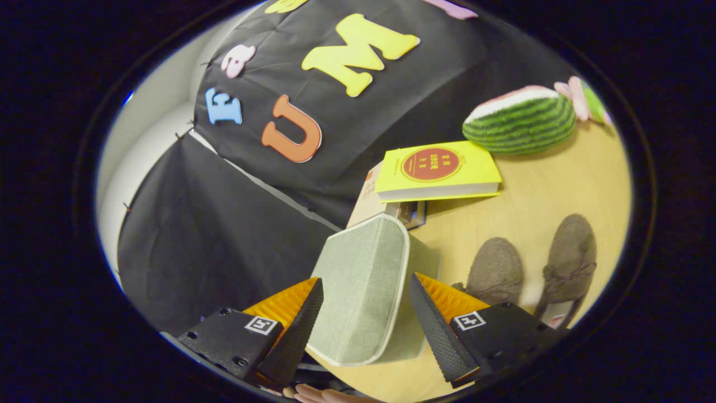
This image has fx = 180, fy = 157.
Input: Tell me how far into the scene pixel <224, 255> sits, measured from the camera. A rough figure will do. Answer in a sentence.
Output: It's 812 mm away.
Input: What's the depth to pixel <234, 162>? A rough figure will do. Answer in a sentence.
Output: The camera is 1032 mm from pixel <234, 162>.
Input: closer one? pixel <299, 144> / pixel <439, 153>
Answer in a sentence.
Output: Pixel <439, 153> is closer to the camera.
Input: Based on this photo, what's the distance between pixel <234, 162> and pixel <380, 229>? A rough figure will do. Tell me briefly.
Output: Roughly 1293 mm.
